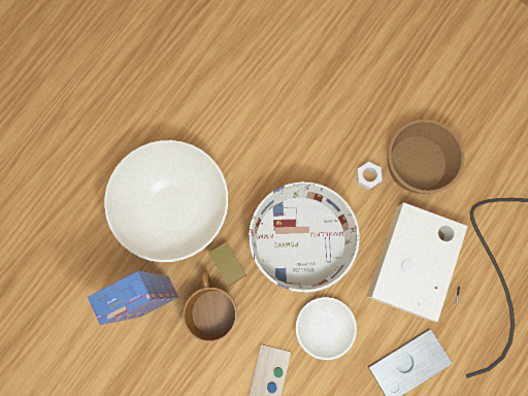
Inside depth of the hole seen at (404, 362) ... 0.5 inches
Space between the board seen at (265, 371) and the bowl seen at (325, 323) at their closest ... 1.0 inches
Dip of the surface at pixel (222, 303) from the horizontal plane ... 0°
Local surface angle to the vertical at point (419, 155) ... 90°
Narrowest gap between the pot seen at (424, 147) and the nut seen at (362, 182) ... 0.5 inches
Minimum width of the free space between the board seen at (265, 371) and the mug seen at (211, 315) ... 2.0 inches
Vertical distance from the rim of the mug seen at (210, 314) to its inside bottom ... 2.8 inches
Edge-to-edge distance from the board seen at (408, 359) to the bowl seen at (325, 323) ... 1.8 inches
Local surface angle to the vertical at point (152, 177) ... 49°
